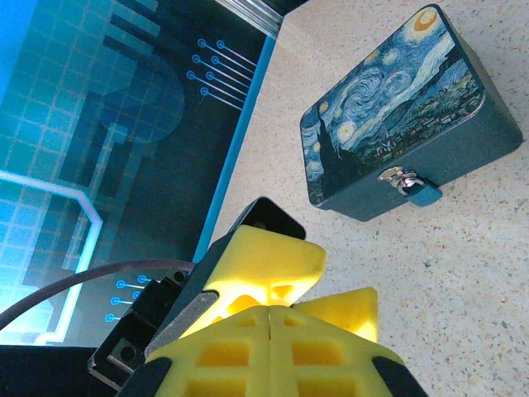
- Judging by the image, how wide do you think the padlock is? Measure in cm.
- approximately 2.6 centimetres
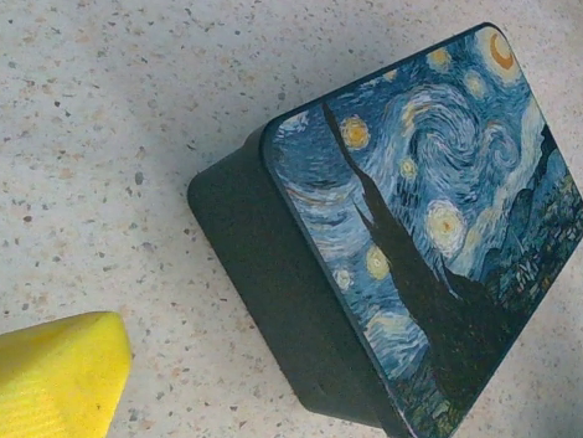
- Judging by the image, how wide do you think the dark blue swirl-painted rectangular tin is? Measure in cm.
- approximately 12.7 centimetres
